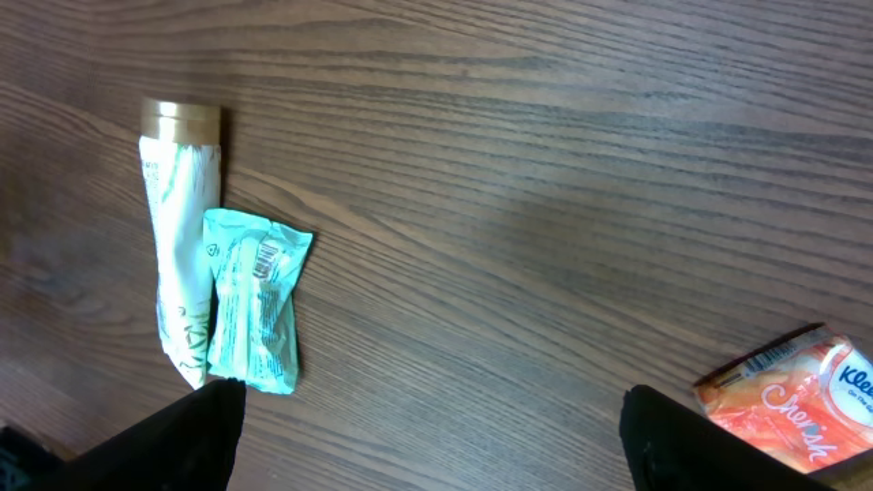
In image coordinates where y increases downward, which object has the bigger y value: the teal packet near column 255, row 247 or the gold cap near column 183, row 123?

the teal packet

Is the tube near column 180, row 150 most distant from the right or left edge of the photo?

right

